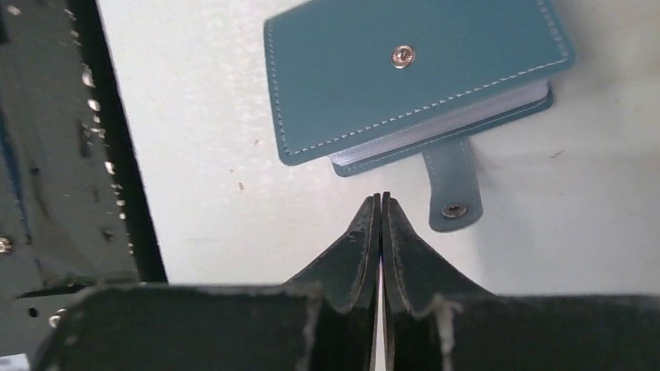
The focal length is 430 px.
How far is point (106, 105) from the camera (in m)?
0.22
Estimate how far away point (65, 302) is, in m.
0.24
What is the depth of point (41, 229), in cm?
23.8
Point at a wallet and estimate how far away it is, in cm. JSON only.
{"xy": [414, 59], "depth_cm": 15.0}
